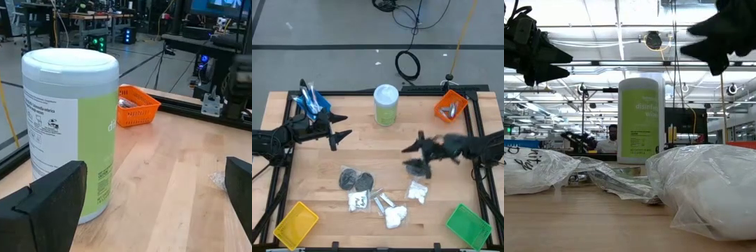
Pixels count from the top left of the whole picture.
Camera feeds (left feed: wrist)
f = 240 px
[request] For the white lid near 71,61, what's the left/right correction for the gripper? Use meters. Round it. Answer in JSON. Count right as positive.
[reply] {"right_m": -0.08}
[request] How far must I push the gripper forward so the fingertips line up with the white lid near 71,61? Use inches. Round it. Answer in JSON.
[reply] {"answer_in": 6}
